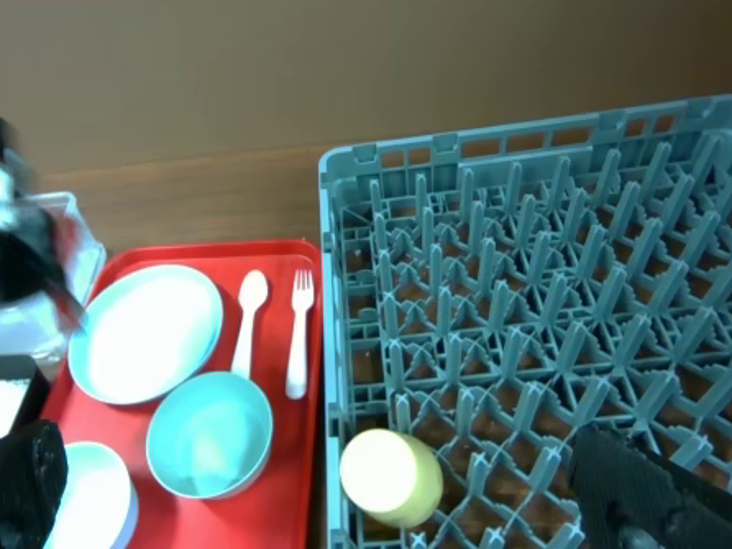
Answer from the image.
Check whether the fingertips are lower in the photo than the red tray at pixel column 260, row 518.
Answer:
No.
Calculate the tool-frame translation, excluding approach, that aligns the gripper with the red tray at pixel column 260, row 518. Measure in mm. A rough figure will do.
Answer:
Shift 53mm left and 341mm down.
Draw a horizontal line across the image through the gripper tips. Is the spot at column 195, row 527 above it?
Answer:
No.
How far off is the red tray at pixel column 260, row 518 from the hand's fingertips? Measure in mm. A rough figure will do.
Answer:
I estimate 432mm.
